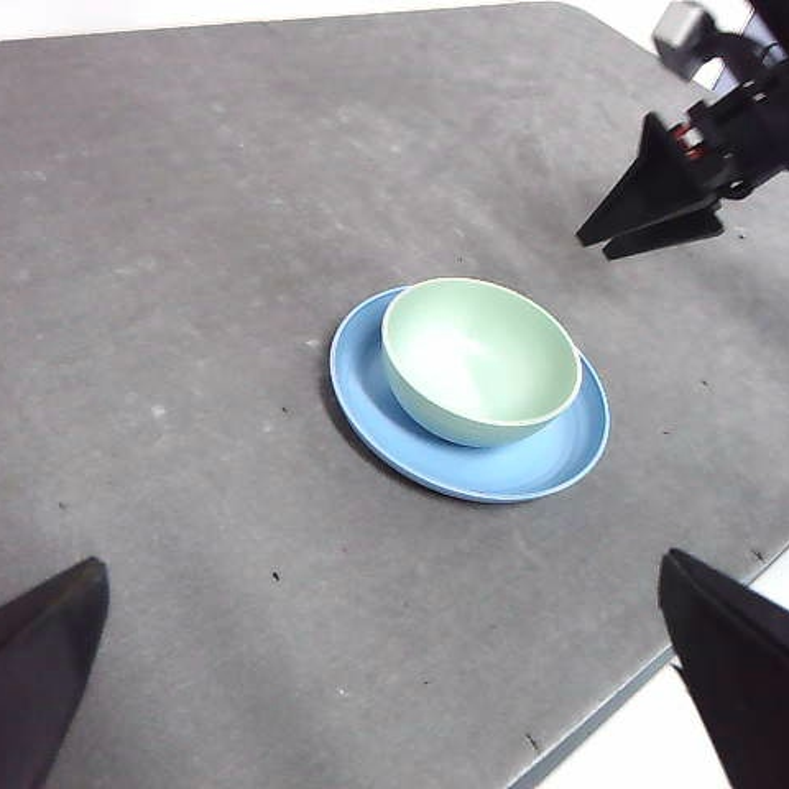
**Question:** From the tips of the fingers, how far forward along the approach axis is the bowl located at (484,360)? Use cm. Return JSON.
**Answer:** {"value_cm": 41.7}

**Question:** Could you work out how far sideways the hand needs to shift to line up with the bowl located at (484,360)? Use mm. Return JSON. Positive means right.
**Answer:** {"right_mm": 70}

